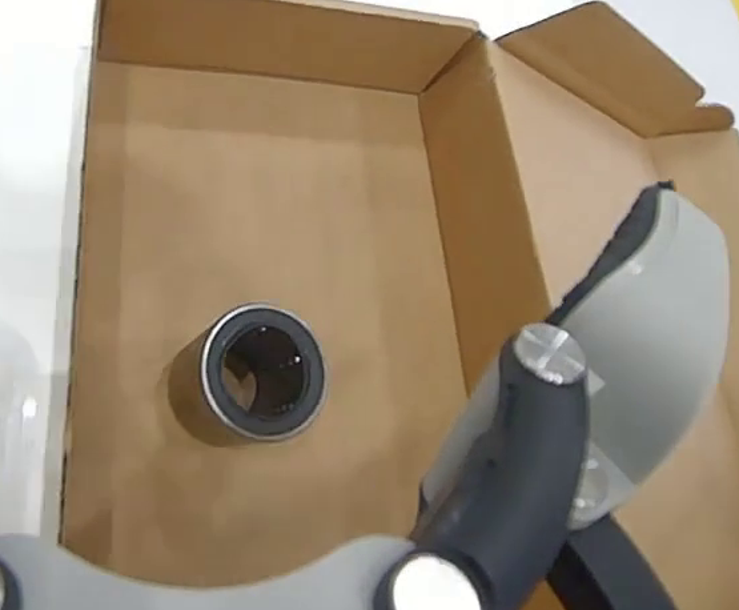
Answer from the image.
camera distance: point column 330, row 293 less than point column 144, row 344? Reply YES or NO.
NO
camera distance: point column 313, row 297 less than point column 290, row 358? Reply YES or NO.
NO
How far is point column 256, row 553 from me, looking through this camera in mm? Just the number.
301
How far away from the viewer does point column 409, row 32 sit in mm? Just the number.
339
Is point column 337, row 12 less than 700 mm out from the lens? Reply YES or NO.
YES
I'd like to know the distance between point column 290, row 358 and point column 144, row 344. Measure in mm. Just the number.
80
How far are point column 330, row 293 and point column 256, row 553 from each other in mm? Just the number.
125
